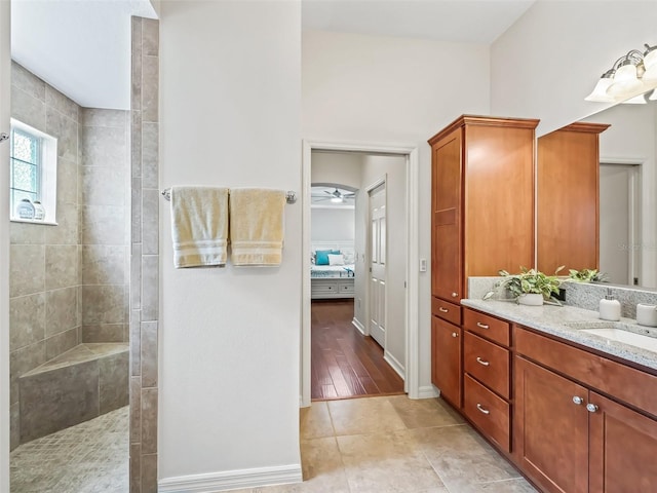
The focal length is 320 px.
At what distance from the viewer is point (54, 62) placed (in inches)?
76.7

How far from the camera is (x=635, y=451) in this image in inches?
44.1

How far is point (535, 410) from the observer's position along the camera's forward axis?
1588 mm

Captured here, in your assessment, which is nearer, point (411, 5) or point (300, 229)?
point (300, 229)

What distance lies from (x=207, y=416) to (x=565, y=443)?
1668 mm

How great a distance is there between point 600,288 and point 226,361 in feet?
6.92

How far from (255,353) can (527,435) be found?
57.2 inches

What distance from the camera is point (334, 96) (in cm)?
256

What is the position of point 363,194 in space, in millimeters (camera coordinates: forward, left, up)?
(4641, -512, 749)

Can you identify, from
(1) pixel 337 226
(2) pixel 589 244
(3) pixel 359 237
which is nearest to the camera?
(2) pixel 589 244

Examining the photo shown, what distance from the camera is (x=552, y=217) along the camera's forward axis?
7.13 ft

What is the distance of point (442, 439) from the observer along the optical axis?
6.87 ft

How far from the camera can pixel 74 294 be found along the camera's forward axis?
2.51 meters

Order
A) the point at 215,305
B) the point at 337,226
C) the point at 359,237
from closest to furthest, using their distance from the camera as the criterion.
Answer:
1. the point at 215,305
2. the point at 359,237
3. the point at 337,226

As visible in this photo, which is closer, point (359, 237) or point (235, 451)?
point (235, 451)

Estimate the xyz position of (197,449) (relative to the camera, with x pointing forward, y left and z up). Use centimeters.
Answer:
(163, 66, -103)

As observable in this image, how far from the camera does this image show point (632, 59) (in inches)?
66.9

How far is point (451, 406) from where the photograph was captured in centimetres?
249

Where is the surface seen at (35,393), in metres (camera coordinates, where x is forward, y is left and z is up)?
(2.06, 1.88, -0.94)

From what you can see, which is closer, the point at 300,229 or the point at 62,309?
the point at 300,229

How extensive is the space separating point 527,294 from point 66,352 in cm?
326

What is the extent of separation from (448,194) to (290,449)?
1.96m

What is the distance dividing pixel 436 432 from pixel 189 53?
269cm
